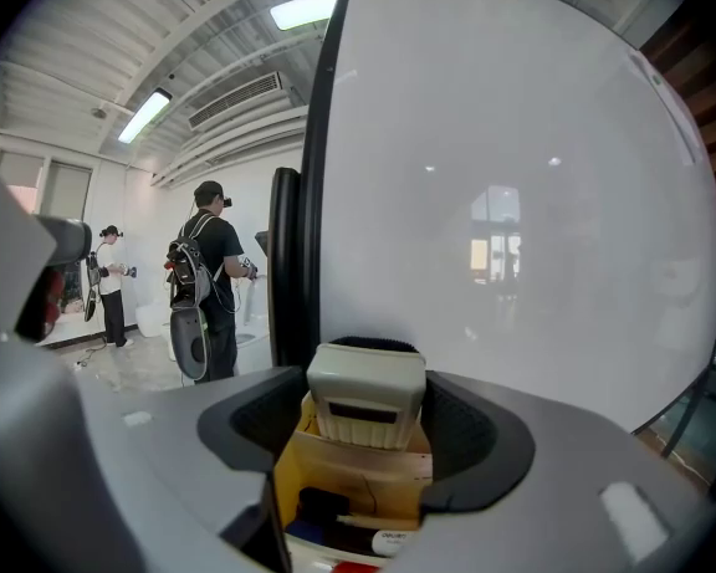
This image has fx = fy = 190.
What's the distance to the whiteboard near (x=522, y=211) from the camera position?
103 millimeters
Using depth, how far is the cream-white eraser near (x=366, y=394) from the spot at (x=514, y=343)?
128 millimeters
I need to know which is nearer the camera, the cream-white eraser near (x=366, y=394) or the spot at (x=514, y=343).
the cream-white eraser near (x=366, y=394)
